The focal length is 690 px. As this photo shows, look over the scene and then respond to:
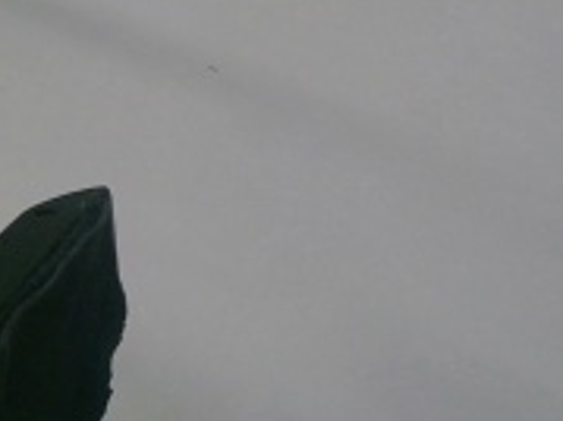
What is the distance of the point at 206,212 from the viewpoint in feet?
0.69

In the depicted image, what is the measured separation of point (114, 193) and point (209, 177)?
0.03 m

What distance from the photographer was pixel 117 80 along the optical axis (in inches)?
9.94

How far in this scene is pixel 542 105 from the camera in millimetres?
272

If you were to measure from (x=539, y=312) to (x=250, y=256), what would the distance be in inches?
3.34

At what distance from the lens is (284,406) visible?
0.17 m

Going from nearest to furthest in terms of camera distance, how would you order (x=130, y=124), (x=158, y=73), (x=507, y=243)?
1. (x=507, y=243)
2. (x=130, y=124)
3. (x=158, y=73)

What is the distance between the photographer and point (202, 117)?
0.24m

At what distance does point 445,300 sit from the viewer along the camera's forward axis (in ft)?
0.64

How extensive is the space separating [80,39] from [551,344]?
20.3cm

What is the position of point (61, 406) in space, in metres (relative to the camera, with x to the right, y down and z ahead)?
(-0.024, 0.022, 0.078)

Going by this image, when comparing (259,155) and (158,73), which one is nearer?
(259,155)

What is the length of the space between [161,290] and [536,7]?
0.826 feet

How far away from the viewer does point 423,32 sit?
0.30 metres

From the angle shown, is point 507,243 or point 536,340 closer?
point 536,340

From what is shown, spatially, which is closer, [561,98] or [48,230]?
[48,230]

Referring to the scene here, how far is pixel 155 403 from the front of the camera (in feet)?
0.53

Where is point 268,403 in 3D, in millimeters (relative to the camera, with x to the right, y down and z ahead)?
(-3, 46, 166)

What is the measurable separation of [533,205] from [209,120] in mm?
115

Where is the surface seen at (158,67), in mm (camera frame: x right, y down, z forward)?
(-47, -55, 261)

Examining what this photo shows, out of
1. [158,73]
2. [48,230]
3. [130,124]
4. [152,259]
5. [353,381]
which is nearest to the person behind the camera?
[48,230]

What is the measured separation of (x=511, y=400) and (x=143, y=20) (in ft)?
0.68

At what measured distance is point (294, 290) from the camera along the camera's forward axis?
0.19 m
